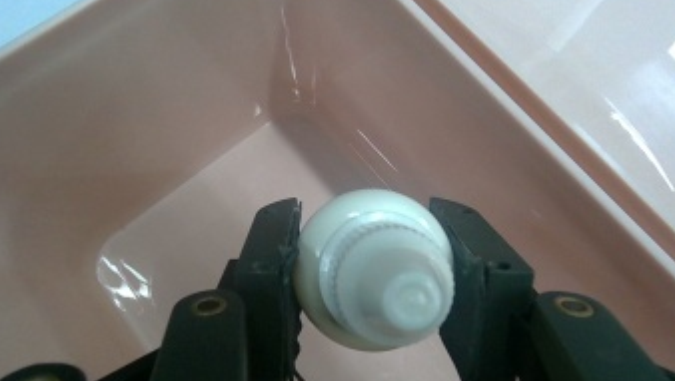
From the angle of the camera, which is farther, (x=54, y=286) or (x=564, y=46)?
(x=564, y=46)

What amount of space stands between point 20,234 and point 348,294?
0.494 ft

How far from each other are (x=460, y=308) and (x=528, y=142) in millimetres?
65

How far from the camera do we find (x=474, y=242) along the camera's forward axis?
84 millimetres

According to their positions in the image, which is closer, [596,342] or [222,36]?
[596,342]

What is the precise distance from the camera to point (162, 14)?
140 mm

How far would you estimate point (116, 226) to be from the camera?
8.64 inches

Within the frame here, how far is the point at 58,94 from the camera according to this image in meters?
0.135

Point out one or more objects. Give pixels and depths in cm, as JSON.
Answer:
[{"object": "white bottle", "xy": [374, 270], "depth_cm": 7.5}]

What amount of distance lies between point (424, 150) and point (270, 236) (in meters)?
0.109

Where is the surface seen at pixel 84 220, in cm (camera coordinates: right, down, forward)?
(-11.6, 1.4, 19.5)

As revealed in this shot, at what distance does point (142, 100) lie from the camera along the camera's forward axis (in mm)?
164

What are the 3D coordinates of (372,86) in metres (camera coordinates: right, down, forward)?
(0.014, -0.042, 0.179)

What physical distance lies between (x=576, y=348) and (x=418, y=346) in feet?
0.535

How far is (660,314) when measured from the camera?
0.404ft

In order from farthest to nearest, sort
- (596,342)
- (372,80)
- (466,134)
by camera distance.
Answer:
(372,80) → (466,134) → (596,342)

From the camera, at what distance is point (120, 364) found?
20.7 centimetres

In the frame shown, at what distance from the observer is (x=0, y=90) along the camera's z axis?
12.0 centimetres
